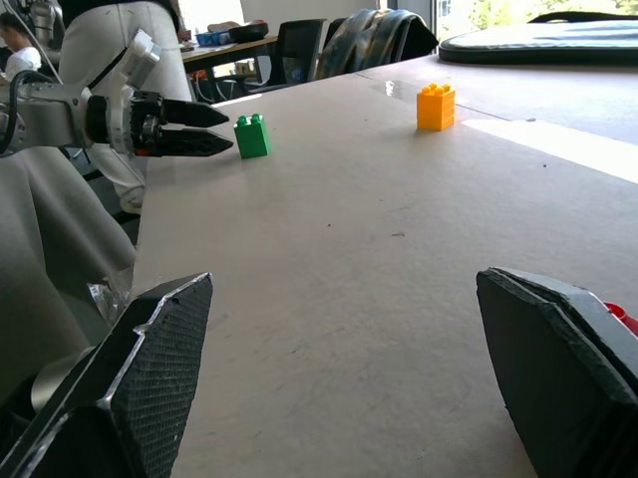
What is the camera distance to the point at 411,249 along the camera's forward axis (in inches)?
9.49

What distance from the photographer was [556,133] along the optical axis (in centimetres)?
36.5

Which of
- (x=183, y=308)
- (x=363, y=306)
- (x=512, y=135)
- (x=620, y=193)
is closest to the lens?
(x=183, y=308)

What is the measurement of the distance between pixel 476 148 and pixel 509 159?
0.037 m

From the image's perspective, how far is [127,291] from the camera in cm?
26.4

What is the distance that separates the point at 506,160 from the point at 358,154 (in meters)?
0.133

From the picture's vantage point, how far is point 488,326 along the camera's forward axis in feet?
0.309

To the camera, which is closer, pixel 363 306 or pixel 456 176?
pixel 363 306

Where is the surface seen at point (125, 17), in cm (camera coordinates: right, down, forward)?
(-47.8, -56.9, 100.4)

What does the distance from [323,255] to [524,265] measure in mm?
115

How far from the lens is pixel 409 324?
19.2cm

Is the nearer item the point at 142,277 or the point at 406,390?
the point at 406,390

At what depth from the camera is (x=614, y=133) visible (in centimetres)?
34.5

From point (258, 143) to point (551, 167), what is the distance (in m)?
0.281

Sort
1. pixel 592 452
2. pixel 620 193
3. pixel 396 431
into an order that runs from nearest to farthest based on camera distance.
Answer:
1. pixel 592 452
2. pixel 396 431
3. pixel 620 193

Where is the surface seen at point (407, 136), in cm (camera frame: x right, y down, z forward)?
(9.9, -10.8, 41.5)

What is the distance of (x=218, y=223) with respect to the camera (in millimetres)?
323

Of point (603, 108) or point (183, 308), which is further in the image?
point (603, 108)

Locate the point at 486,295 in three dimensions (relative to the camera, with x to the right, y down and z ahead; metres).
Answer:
(0.041, 0.013, 0.093)

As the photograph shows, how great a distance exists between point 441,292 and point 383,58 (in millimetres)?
980

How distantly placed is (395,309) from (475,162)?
19.4 centimetres

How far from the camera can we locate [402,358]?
6.92 inches

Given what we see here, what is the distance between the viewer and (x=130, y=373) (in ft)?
0.202
